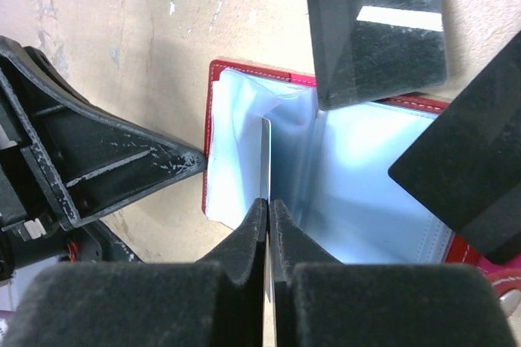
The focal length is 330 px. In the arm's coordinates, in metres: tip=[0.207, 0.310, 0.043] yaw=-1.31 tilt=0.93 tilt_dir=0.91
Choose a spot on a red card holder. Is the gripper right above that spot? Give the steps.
Red card holder: pixel (511, 277)
Where the gripper would land: (299, 193)
Offset right in the image ≈ 0.091 m
Offset up in the image ≈ -0.013 m
Image right, in the arm's axes = (cos(yaw), sin(yaw)) = (cos(-1.31), sin(-1.31)) = (0.258, -0.966)
Image up, in the arm's axes = (-sin(yaw), cos(yaw)) = (0.966, 0.258)
Move = offset right × image right + offset up × image up = 0.091 × (0.258, -0.966) + (-0.013) × (0.966, 0.258) = (0.011, -0.091) m
Target = tip + move = (0.207, 0.310) + (0.011, -0.091) = (0.218, 0.219) m
Length of the move = √(0.011² + (-0.091)²) = 0.092 m
Lined up (within 0.02 m)? 0.092 ≥ 0.02, so no
